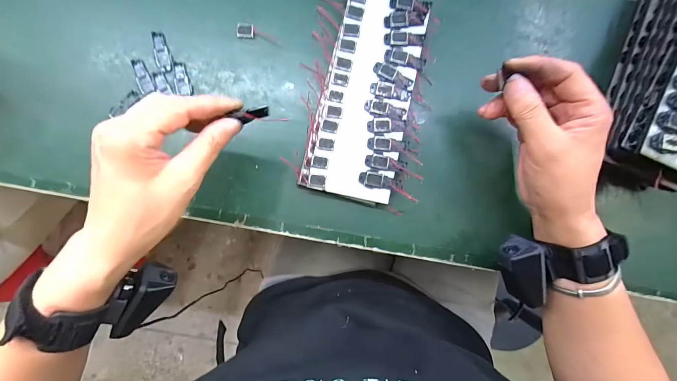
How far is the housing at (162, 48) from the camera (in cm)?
31.2
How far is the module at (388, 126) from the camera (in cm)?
30.1
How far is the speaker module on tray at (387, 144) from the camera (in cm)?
30.1
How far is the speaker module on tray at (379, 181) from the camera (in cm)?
30.1
